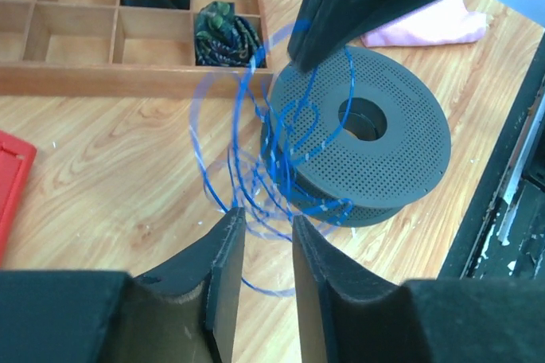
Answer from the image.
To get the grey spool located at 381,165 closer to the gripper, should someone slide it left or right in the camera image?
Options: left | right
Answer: left
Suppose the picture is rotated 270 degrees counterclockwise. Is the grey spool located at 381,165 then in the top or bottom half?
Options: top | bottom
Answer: bottom
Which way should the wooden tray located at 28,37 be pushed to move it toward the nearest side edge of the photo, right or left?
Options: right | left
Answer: left
